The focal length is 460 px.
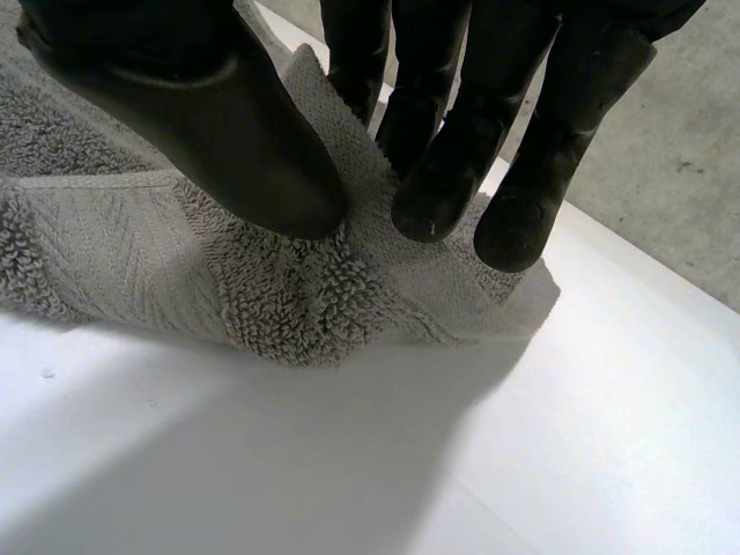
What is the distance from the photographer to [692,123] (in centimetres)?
51.5

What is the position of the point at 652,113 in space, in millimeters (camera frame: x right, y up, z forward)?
(338, 188, 531)

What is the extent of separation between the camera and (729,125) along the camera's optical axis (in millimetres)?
499

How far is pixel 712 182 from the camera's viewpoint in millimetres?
520

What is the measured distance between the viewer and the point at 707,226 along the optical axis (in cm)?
53.4

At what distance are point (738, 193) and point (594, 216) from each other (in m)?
0.148

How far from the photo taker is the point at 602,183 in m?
0.577

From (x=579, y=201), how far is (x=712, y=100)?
0.172m

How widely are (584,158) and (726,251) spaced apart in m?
0.195

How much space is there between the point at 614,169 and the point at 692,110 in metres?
0.097

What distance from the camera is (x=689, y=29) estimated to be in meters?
0.495

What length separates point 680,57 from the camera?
1.656 feet

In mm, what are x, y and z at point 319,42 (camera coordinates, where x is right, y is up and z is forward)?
(-73, 366, 717)

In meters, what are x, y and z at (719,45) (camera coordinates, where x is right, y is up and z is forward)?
(0.381, 0.245, 0.486)

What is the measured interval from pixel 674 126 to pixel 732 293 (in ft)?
0.689

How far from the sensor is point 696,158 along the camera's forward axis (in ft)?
1.712

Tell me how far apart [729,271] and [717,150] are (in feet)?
0.465

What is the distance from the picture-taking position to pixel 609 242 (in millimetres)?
524
